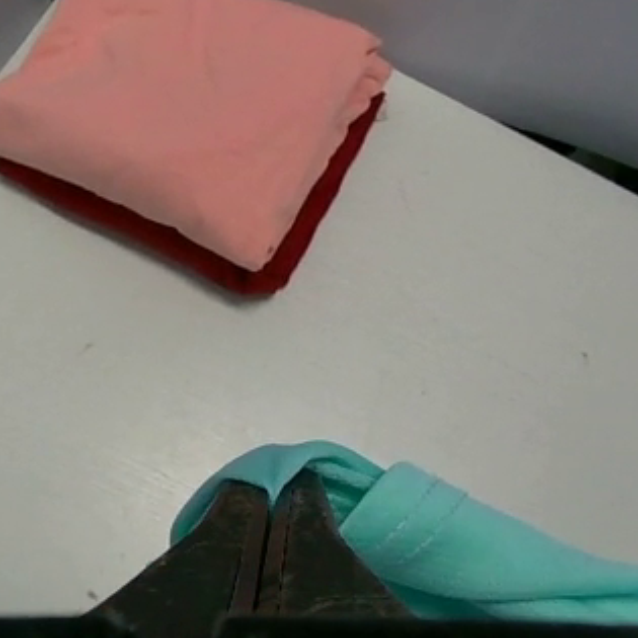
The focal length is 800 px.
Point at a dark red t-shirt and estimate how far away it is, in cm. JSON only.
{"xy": [308, 213], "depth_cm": 60.0}
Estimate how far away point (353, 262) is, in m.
0.614
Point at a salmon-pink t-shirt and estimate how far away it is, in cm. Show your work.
Position in the image: (185, 98)
Opposite edges: (41, 33), (340, 182)
Apparent size = √((340 − 41)² + (182 − 33)²) = 334 px
Actual size ≈ 23.9 cm
Distance from the camera = focal length × actual size / apparent size = 800 × 23.9 / 334 = 57.2 cm
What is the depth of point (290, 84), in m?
0.559
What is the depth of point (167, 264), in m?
0.583
